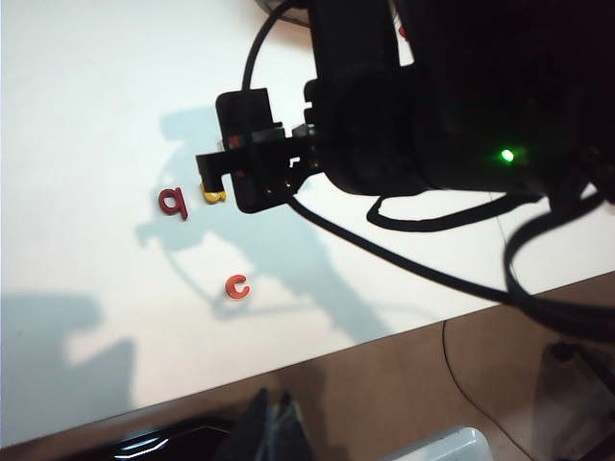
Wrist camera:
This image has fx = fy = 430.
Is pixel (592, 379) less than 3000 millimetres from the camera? yes
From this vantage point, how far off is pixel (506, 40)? 123 millimetres
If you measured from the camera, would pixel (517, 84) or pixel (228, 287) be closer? pixel (517, 84)
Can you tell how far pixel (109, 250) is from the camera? 398 millimetres
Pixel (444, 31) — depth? 131 millimetres
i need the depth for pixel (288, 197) 219 millimetres
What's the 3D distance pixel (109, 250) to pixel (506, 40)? 373 millimetres
